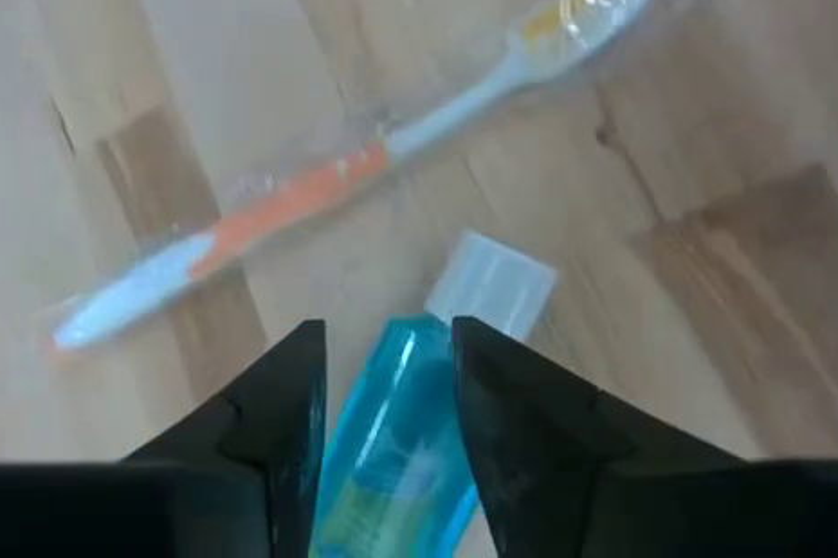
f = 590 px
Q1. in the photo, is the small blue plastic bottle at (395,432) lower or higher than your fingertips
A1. lower

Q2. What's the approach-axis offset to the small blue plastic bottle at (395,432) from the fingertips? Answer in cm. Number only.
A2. 1.1

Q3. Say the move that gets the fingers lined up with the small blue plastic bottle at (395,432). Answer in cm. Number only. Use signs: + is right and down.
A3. 0.2, 2.9

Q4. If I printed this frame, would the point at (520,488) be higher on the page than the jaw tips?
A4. no

